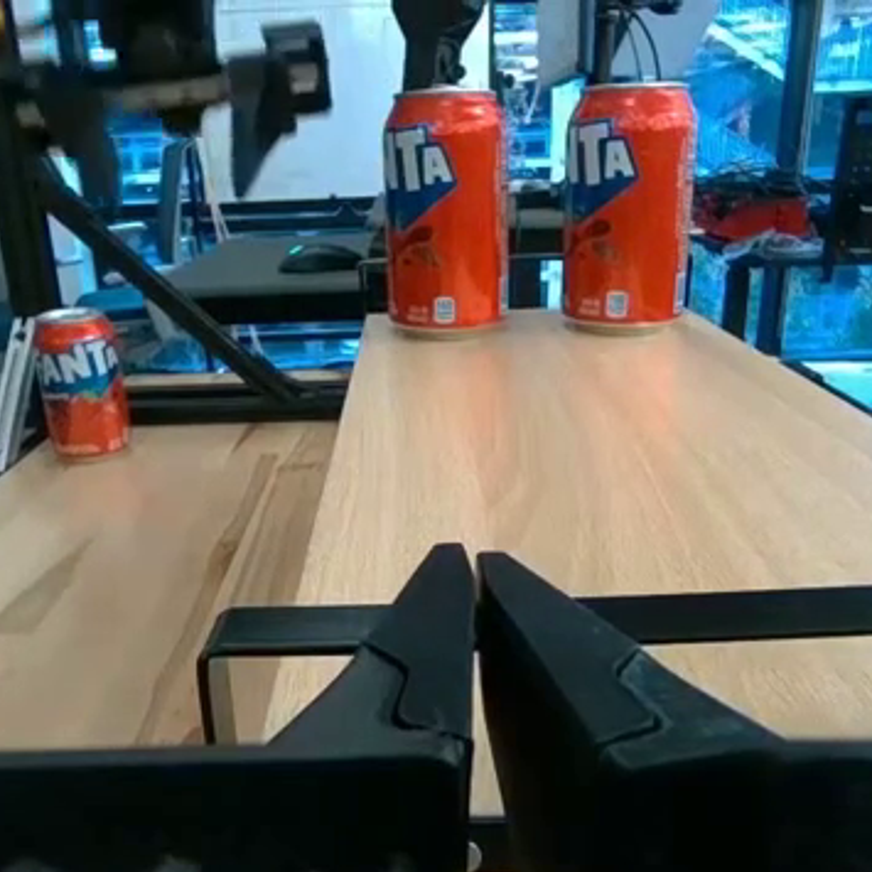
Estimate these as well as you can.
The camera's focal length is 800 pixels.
1. What's the minimum gripper opening that fits around the red can near (x=443, y=146) in cm? Tell me briefly.
6.2 cm, roughly.
2. In this picture, how far from the camera is the red can near (x=443, y=146) in cm? Answer in a sentence.
I'd say 39.4 cm.
3. How long is it, the red can near (x=443, y=146) in cm? Tell me briefly.
Approximately 12.1 cm.
